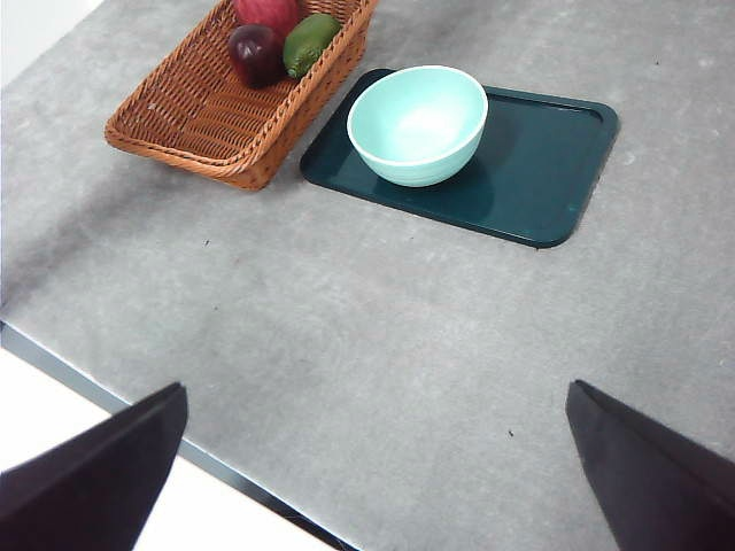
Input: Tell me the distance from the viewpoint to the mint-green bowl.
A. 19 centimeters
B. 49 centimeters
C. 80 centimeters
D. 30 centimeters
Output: B.
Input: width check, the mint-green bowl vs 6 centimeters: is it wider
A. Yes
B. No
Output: A.
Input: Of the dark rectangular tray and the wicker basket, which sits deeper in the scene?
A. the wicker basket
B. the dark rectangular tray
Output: A.
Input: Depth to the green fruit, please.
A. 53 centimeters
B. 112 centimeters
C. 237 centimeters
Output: A.
